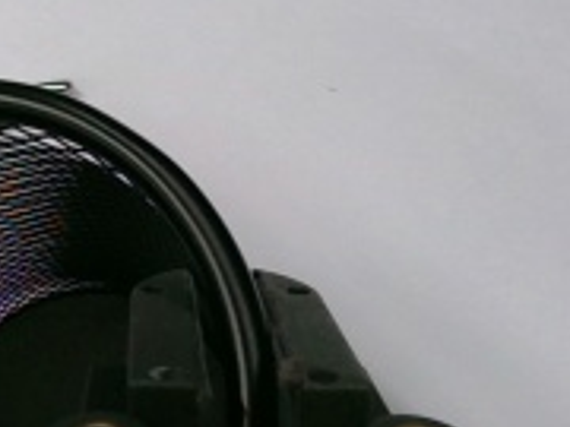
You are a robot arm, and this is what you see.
**depth of point (197, 14)
(Unit: cm)**
Maybe 28.6 cm.

**Quick one: depth of point (368, 251) (cm)?**
I'd say 24.1 cm.

**What depth would a depth sensor at the camera report for point (14, 7) (cm)?**
It's about 28.1 cm away.

